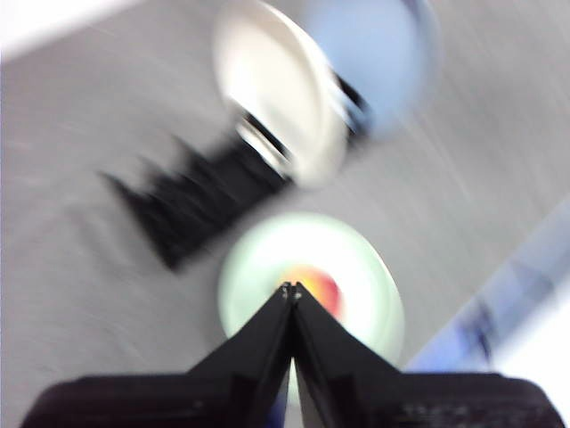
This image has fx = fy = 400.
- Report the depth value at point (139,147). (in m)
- Roughly 0.607 m
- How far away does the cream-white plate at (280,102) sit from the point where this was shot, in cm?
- Roughly 52.6 cm
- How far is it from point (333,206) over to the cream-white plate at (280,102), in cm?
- Roughly 15.5 cm
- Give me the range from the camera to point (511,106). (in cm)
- Roughly 63.6 cm
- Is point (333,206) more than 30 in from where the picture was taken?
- No
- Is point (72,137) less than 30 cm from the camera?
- No
